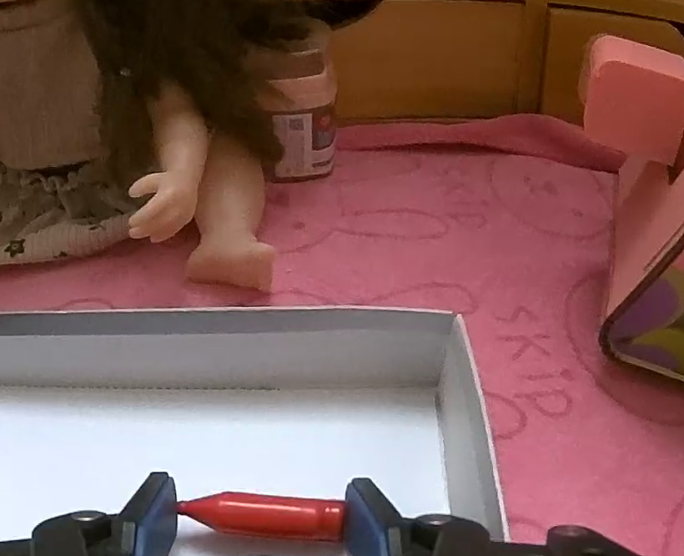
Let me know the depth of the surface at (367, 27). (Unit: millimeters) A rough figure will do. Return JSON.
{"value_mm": 304}
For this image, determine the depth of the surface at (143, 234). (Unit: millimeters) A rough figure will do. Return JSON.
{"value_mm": 213}
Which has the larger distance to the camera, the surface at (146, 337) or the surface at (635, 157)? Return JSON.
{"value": "surface at (635, 157)"}
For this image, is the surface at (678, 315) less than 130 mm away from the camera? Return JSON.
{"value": false}
